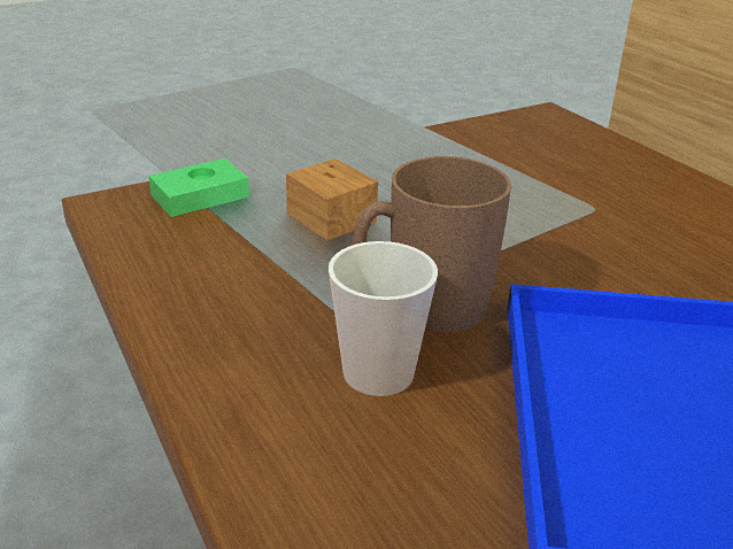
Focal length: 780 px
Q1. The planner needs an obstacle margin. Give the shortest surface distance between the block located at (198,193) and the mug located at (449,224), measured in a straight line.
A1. 206 mm

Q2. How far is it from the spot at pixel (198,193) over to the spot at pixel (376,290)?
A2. 261 mm

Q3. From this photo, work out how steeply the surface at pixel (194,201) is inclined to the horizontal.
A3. 90°

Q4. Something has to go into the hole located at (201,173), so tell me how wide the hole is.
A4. 27 mm

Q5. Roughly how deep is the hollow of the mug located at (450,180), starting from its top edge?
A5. 101 mm

